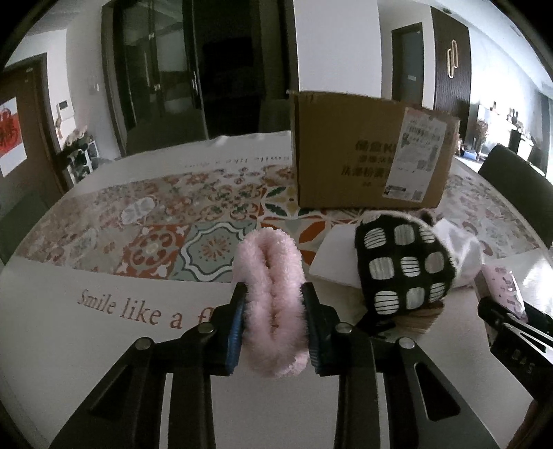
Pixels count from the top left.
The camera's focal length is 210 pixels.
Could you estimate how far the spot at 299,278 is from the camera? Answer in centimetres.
11.5 cm or so.

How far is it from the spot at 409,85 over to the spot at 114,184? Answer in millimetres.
I get 3612 mm.

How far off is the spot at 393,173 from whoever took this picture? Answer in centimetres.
23.5 cm, roughly.

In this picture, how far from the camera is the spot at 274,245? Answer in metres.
Roughly 0.125 m.

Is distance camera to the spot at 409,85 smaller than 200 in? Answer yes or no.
yes

